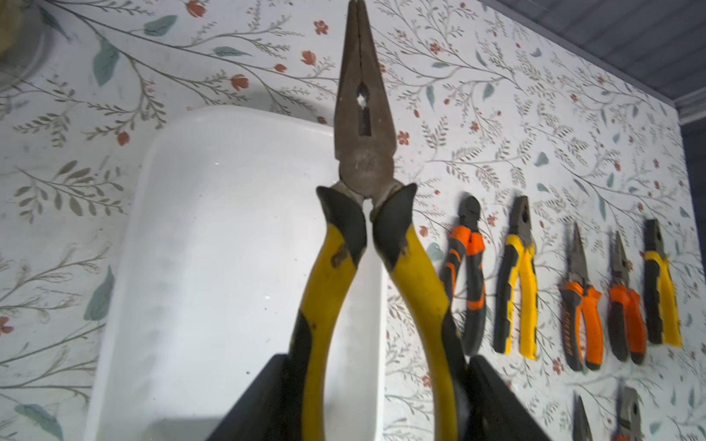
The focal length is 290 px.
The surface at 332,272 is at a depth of 0.086 m.
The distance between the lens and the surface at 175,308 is 0.237 m.
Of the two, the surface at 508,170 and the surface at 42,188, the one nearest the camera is the surface at 42,188.
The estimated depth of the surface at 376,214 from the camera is 0.089 m.
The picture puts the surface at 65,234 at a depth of 0.224 m.
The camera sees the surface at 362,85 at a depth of 0.095 m.
